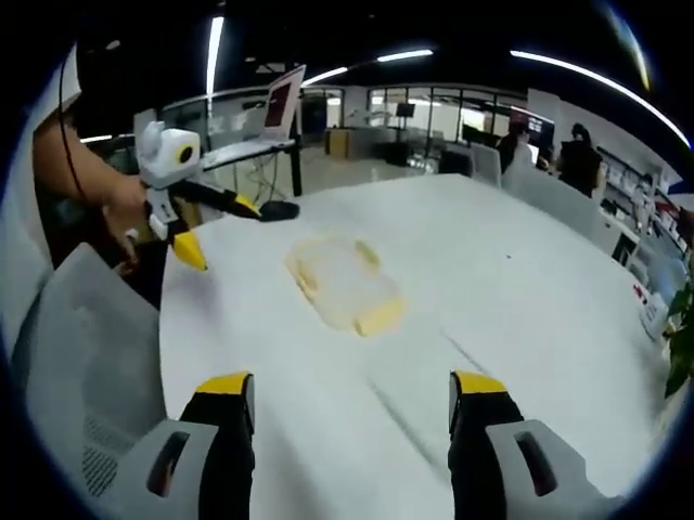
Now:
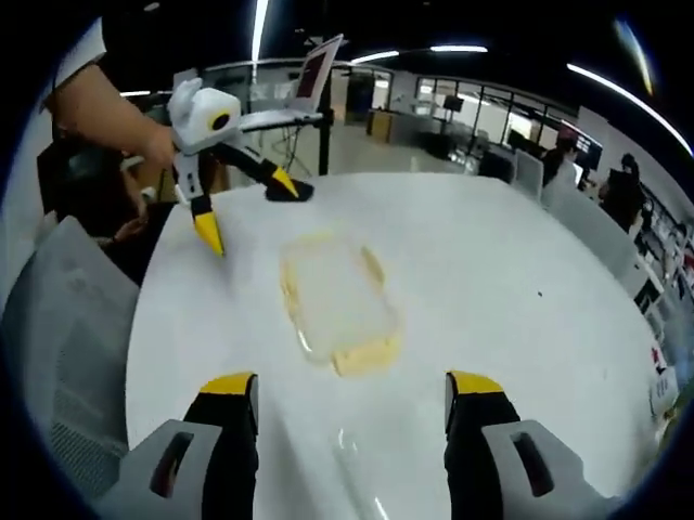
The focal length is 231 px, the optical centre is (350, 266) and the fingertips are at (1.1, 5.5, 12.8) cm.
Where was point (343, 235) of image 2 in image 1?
[336, 238]
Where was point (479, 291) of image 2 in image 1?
[460, 263]
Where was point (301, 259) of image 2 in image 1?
[310, 258]
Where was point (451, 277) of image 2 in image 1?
[434, 255]
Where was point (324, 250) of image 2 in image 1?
[324, 251]
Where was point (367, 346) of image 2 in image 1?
[378, 311]
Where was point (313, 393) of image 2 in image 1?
[344, 352]
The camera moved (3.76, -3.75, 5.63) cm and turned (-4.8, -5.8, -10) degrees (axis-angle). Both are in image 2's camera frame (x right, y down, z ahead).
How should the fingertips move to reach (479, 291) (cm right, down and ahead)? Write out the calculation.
Match in image 1: (460, 263)
Lens distortion: too large to triangulate
Depth ≈ 28.4 cm
Right of the camera ≈ 18.1 cm
Down from the camera ≈ 3.6 cm
From the fingertips = (right, down, depth) − fingertips = (18.1, 3.6, 28.4) − (1.1, 5.5, 12.8) = (17.0, -1.9, 15.6) cm
Between the fingers? no
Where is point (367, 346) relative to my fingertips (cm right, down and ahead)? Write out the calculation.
Match in image 1: (378, 311)
Lens distortion: small
Corrected for the turn = (378, 311) rotated by (4.8, 5.8, 10) degrees = (395, 298)
Shift in y = 298 − 346 = -48 px
Pixels from centre = 298 − 266 = 32 px
Depth = (focal length × move down − pixels from centre × move ahead) ÷ shift = (231 × (-3.75) − 32 × 5.63) ÷ (-48) = (-866.25 − 180.16) ÷ (-48) = -1046.41 ÷ (-48) = 21.8 cm
Right of the camera ≈ 1.7 cm
Down from the camera ≈ 7.9 cm
From the fingertips = (right, down, depth) − fingertips = (1.7, 7.9, 21.8) − (1.1, 5.5, 12.8) = (0.6, 2.4, 9.0) cm
Between the fingers? no
